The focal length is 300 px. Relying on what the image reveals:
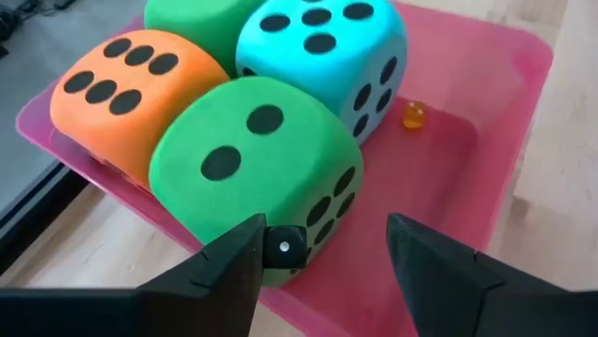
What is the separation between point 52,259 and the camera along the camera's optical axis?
0.205m

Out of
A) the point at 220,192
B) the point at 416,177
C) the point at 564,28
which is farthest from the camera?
the point at 564,28

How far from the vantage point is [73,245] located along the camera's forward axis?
0.683 feet

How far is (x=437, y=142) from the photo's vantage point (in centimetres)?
21.1

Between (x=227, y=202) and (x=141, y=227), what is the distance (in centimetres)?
12.5

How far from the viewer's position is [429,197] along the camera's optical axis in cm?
19.2

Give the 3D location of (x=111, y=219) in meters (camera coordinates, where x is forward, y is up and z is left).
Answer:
(0.215, -0.034, 0.136)

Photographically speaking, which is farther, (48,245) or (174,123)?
(48,245)

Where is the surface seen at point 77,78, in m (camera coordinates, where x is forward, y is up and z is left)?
(0.164, 0.051, 0.123)

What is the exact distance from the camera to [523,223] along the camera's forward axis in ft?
0.583

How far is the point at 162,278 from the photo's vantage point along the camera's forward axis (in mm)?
62

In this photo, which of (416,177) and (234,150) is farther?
(416,177)

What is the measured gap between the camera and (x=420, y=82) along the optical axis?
21.7 cm

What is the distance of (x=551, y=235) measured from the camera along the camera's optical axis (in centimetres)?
17.2

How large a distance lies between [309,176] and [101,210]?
18.2 cm

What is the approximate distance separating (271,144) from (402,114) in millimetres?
135

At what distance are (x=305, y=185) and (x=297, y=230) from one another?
2.6 cm

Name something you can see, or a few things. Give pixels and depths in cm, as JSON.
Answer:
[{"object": "tiny orange die", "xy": [414, 114], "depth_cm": 21.2}, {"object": "small black die", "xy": [283, 245], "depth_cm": 9.6}]
